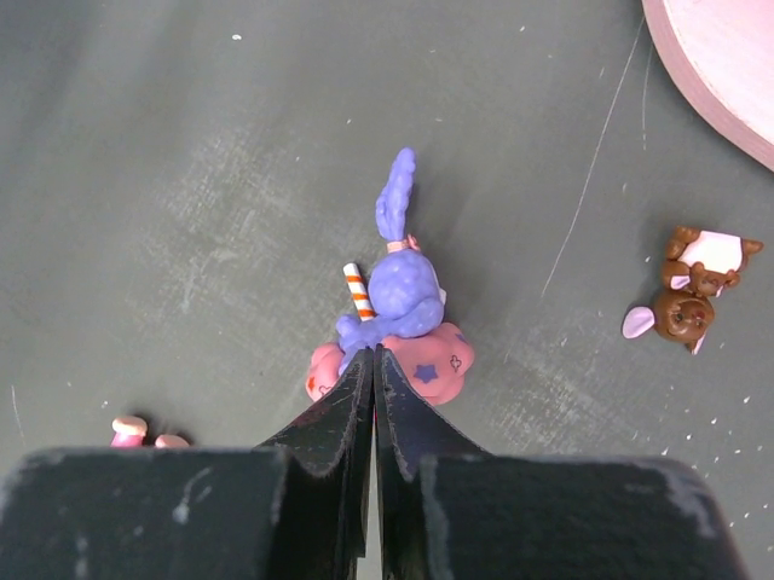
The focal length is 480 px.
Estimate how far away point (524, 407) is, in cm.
20.7
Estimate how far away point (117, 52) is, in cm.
21.6
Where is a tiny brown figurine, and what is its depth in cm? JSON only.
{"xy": [705, 262], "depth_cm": 16.8}
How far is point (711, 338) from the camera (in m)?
0.195
